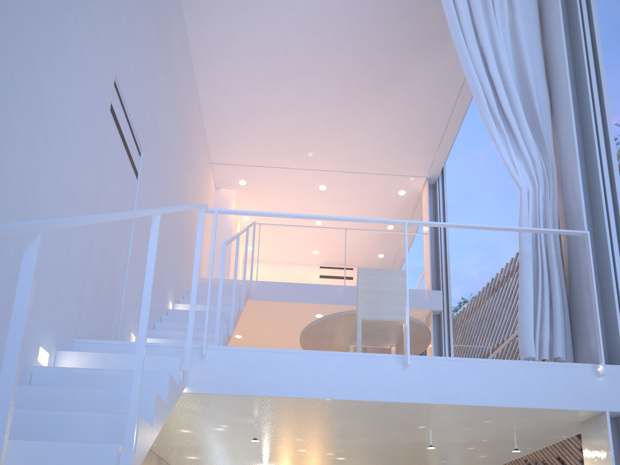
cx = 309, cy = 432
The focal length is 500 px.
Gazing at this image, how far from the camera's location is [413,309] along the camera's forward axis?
148 inches

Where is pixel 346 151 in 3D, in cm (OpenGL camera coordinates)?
(28, 214, -380)

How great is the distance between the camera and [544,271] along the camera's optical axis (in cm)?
187

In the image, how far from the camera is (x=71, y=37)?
1.49 metres

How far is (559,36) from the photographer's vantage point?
80.2 inches

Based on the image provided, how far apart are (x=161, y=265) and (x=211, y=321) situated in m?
0.38

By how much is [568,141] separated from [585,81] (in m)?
0.28

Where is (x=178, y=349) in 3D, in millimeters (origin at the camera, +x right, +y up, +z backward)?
(-426, 271, -1612)

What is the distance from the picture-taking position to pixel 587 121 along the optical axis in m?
1.96

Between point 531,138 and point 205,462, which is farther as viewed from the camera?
point 205,462

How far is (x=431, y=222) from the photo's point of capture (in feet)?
5.72

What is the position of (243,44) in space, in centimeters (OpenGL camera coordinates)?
(-40, 236, -302)

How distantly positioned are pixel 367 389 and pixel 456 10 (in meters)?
1.85

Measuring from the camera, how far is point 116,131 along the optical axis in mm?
1906

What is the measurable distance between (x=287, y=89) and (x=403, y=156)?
103 cm

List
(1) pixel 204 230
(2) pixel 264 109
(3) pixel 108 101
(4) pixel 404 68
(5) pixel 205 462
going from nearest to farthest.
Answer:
1. (3) pixel 108 101
2. (5) pixel 205 462
3. (4) pixel 404 68
4. (2) pixel 264 109
5. (1) pixel 204 230

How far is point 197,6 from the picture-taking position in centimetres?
282

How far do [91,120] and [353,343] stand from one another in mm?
1191

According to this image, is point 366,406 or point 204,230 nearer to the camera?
point 366,406

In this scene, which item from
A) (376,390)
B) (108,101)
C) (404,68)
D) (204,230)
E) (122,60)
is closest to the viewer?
(376,390)

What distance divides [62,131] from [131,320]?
0.81 metres

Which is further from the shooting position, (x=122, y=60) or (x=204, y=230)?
(x=204, y=230)

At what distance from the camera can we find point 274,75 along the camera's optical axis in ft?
10.5
